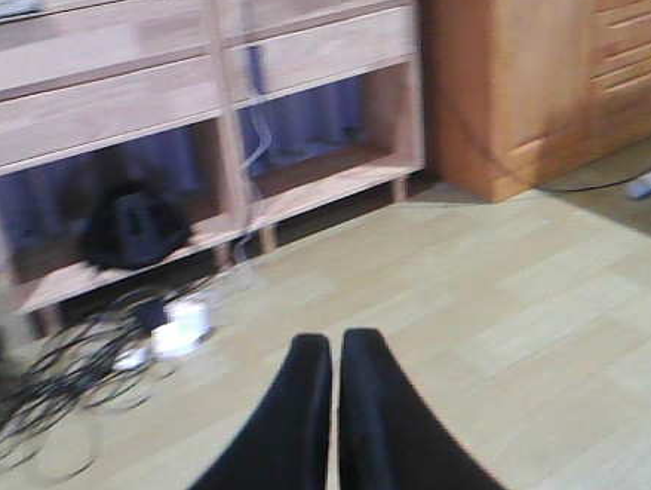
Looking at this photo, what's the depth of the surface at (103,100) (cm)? 154 cm.
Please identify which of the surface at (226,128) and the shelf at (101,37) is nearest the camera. The shelf at (101,37).
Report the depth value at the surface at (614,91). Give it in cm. 218 cm.
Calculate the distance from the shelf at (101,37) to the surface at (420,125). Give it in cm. 95 cm.
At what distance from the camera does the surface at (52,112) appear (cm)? 150 cm.
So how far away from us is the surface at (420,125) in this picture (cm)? 210 cm.
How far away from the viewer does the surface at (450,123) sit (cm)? 212 cm.
